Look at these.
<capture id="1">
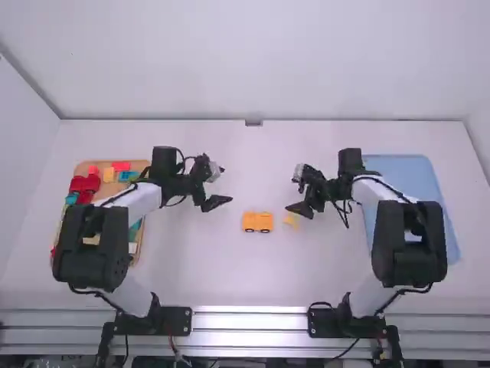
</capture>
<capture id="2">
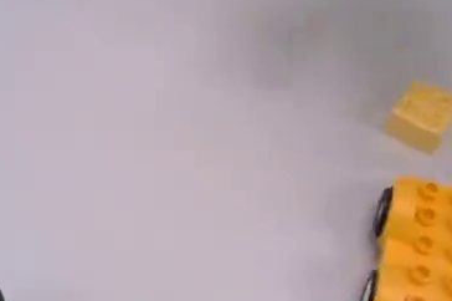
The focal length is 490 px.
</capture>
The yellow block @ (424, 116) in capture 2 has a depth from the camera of 0.289 m.
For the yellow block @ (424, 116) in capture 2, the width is 0.034 m.
